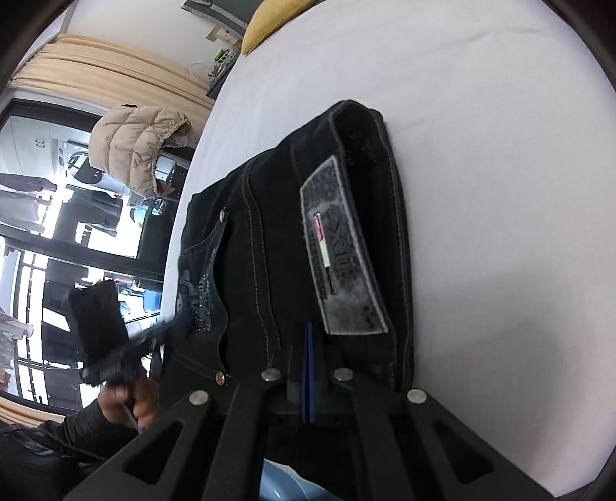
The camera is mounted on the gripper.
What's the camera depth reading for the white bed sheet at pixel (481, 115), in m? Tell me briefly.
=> Around 0.095 meters.
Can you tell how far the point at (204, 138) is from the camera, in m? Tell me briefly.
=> Depth: 0.538 meters.
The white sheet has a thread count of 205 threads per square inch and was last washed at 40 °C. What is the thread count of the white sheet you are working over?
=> The white sheet has a thread count of 205 threads per square inch.
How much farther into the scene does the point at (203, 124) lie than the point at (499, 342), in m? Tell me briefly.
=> Looks like 1.229 meters.
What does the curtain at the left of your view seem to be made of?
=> Beige fabric
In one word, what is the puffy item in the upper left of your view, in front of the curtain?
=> Jacket
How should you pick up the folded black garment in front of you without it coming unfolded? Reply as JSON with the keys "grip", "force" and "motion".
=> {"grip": "pinch through all the folded layers together", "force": "firm but gentle", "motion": "lift slowly and keep it level"}
